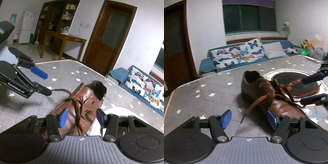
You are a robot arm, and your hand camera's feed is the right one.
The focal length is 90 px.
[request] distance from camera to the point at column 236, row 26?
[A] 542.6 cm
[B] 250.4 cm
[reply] B
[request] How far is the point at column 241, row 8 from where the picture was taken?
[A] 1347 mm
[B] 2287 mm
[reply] B
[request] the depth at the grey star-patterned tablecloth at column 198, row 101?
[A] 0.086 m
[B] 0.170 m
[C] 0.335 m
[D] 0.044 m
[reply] C
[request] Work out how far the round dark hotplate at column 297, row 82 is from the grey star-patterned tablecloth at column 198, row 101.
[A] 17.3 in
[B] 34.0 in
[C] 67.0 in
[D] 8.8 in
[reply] A
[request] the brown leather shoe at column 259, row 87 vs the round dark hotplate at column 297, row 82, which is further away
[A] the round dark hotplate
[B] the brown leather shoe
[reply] A
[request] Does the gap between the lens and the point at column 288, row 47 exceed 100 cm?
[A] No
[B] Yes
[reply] B
